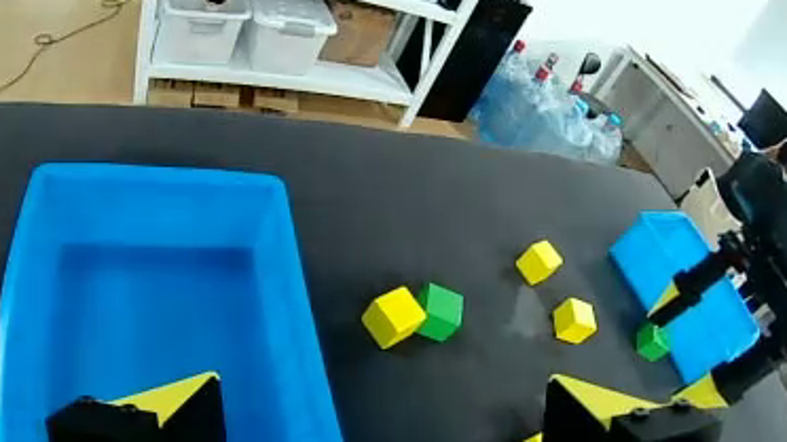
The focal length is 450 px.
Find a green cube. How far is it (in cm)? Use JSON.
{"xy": [443, 305], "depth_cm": 33.5}
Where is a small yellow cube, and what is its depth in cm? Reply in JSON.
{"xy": [576, 320], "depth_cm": 38.2}
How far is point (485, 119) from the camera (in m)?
2.025
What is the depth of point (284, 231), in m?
0.268
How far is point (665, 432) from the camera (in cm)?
6.6
